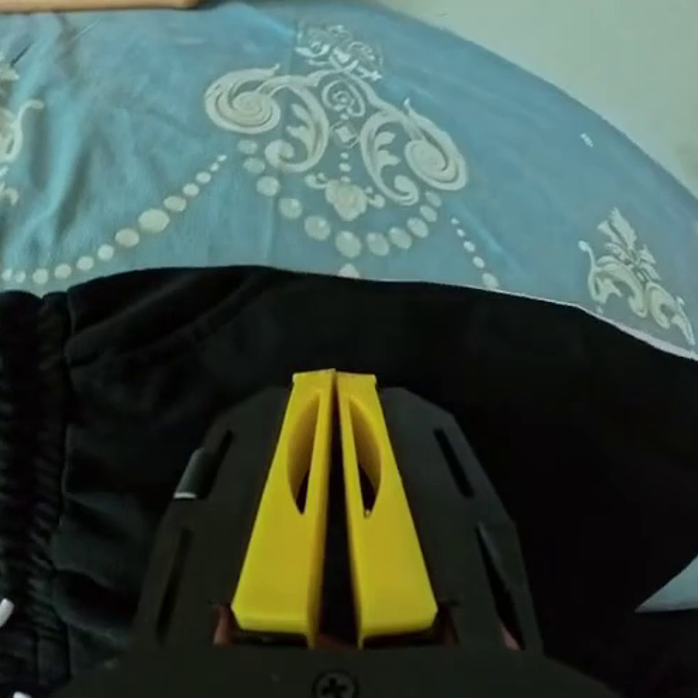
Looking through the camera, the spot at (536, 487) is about twenty-four centimetres away.
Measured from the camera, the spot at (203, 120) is twenty-eight centimetres away.
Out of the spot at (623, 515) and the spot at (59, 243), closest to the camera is the spot at (59, 243).
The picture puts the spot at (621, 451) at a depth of twenty-eight centimetres.
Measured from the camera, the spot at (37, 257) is twenty centimetres away.
